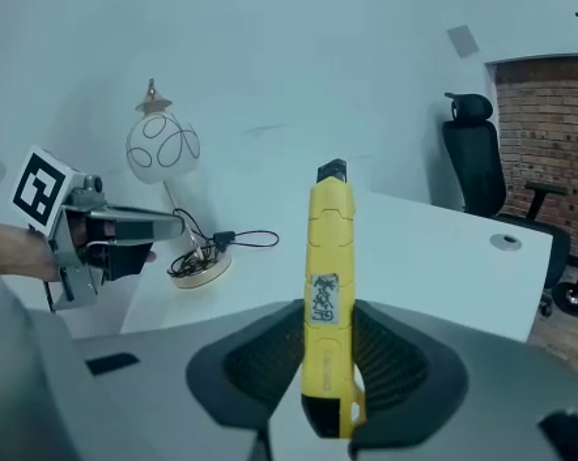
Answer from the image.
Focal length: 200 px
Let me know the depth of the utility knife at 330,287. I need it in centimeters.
10.7
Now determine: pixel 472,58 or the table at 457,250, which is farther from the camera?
pixel 472,58
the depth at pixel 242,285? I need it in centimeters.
40.0
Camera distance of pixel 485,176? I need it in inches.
27.5
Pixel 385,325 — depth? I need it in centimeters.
7.4
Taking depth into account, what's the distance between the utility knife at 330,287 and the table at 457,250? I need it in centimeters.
36.2
